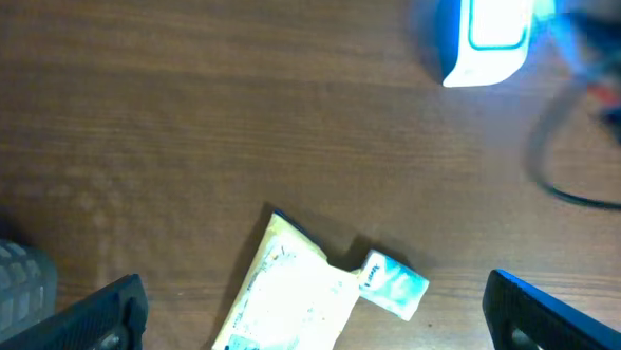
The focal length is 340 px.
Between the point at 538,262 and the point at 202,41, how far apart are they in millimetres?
514

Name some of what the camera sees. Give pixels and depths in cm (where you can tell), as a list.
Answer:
- scanner (490, 32): 38.1 cm
- dark cable (589, 202)

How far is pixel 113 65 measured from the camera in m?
0.406

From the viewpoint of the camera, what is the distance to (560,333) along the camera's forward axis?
0.065 meters

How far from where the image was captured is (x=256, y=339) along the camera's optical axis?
14.76 inches

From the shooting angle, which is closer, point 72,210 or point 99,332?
point 99,332

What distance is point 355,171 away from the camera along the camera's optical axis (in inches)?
16.76

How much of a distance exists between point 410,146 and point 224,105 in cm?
23.7

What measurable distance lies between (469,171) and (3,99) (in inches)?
22.16

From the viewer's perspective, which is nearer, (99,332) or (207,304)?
(99,332)

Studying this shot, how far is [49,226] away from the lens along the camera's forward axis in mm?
388

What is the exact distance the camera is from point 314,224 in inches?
16.40

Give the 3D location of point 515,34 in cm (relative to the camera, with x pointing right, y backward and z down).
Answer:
(23.7, -38.4, -16.2)

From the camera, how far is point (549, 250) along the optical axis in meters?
0.445

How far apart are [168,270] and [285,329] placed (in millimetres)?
149

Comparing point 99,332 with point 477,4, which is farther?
point 477,4

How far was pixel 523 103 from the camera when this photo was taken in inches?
17.91

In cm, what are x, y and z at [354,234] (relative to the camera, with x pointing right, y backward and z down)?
(5.4, -42.0, 7.2)
